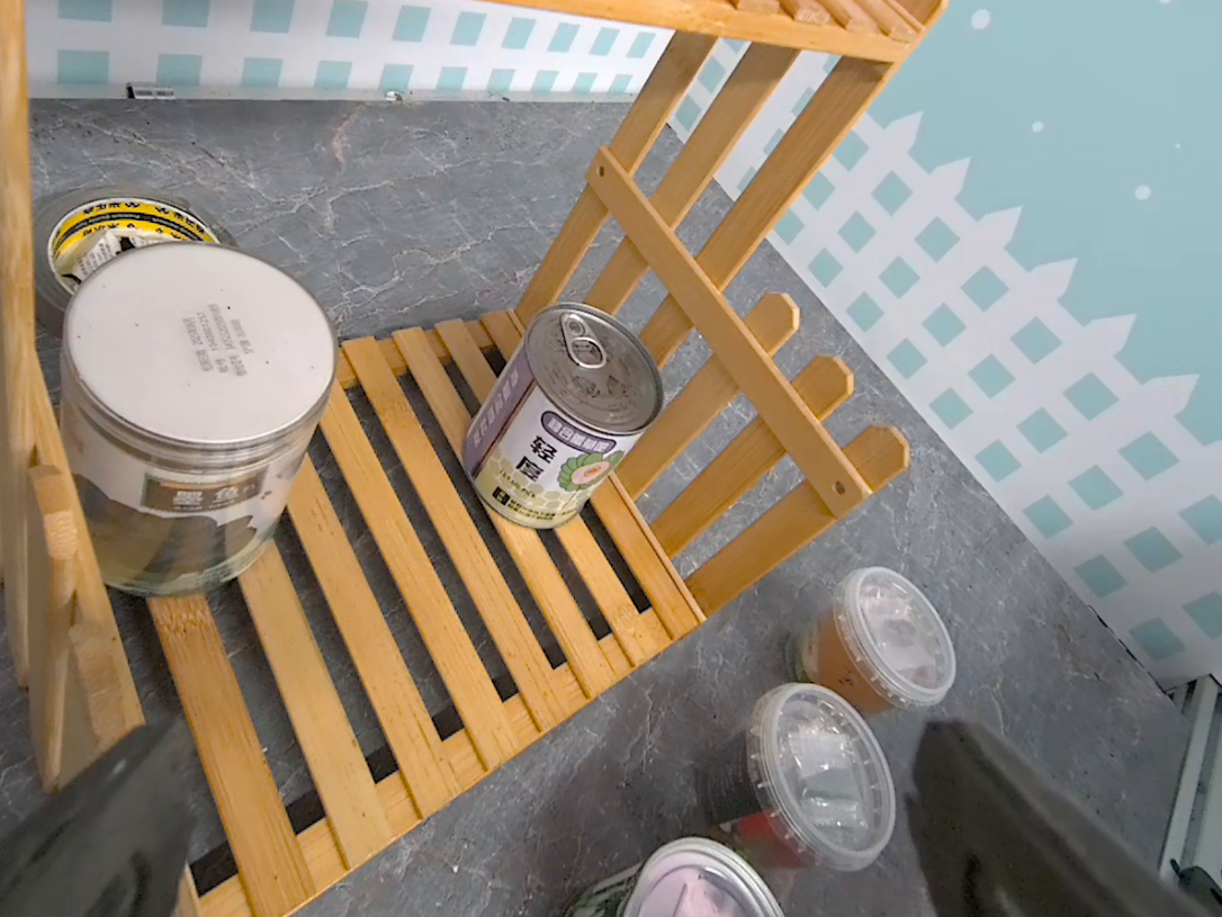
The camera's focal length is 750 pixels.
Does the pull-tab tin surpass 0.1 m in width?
No.

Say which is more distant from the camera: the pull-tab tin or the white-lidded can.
That's the pull-tab tin.

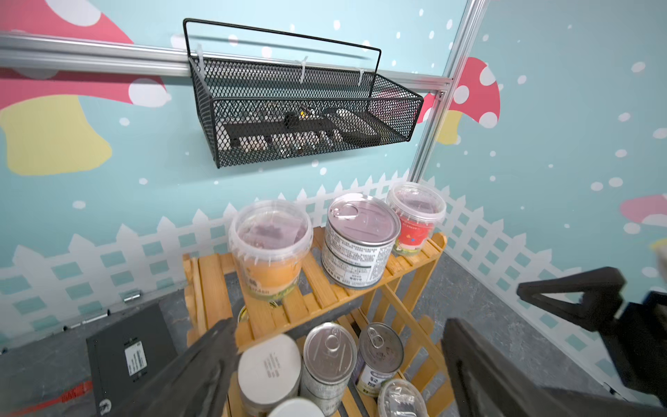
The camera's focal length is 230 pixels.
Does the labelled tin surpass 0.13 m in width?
No.

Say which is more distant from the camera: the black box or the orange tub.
That's the black box.

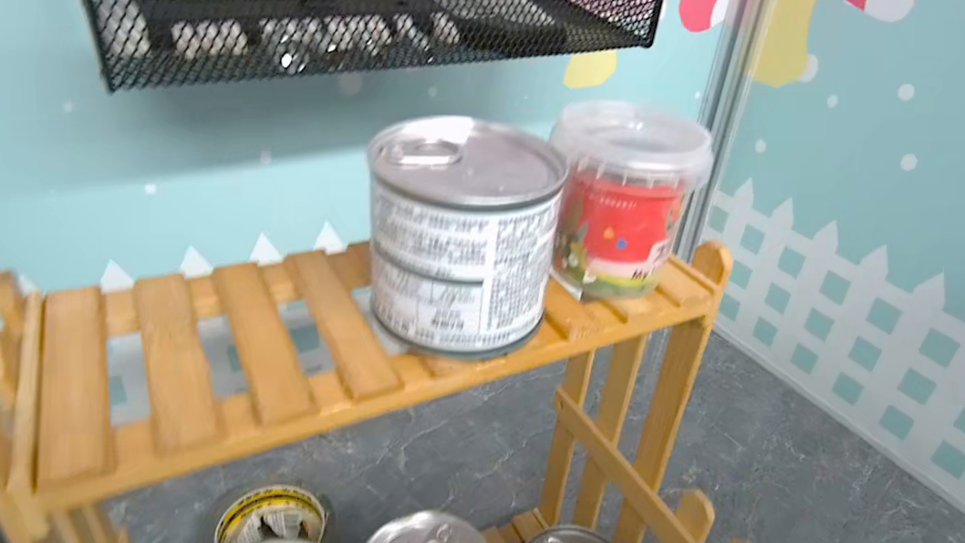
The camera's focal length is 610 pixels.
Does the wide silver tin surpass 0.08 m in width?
No.

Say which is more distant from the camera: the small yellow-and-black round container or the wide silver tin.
That's the small yellow-and-black round container.

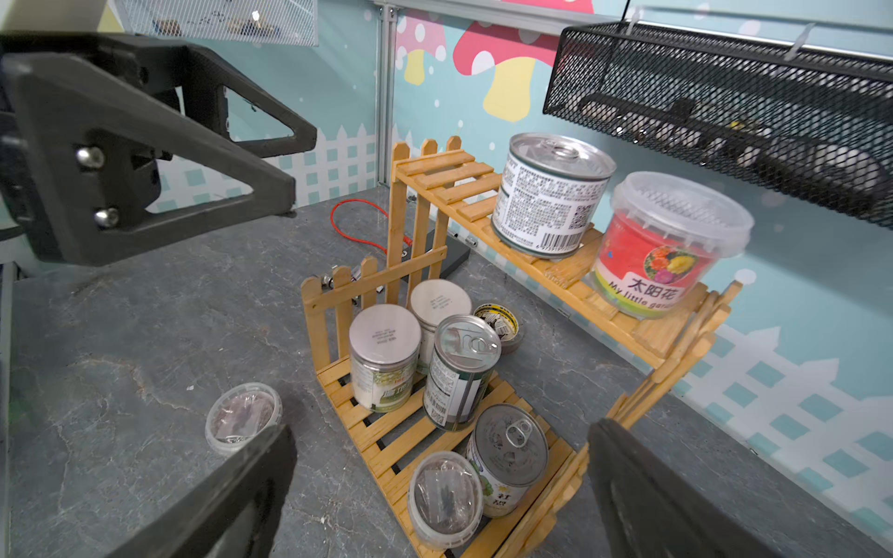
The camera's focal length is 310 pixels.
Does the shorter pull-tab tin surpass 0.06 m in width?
Yes.

